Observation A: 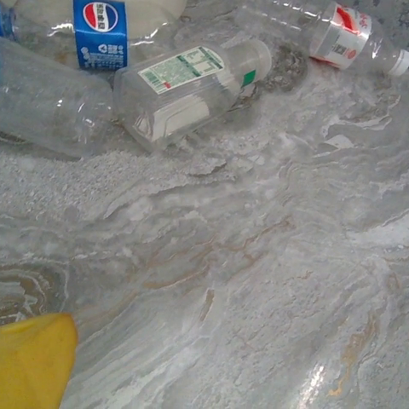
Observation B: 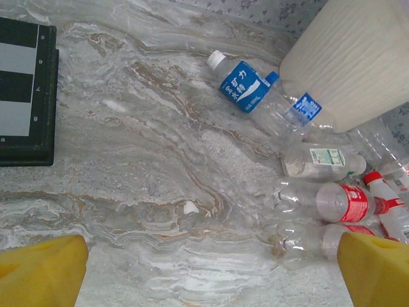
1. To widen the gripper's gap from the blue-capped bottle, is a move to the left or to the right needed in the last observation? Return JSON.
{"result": "left"}
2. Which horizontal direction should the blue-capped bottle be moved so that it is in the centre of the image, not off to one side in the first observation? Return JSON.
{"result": "right"}
